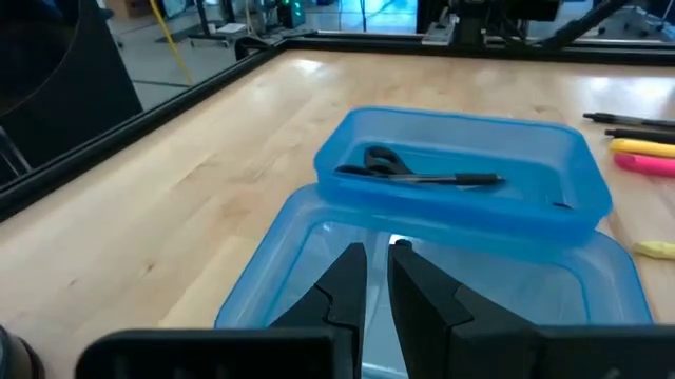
**Suppose the yellow highlighter at (x=624, y=145) was the goal and the gripper had been traveling to the left as the camera sees it. Has it stopped short or overshot? Return JSON.**
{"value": "overshot"}

**If the scissors at (x=383, y=162) rolls and bumps the pink pen at (x=648, y=164), does the pink pen at (x=648, y=164) get pushed left or right as the camera sees it? Return JSON.**
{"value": "right"}

**To wedge a folded napkin into the gap between the yellow highlighter at (x=624, y=145) and the scissors at (x=383, y=162), which side of the yellow highlighter at (x=624, y=145) should it go against, from the camera's view: left or right? Return JSON.**
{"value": "left"}

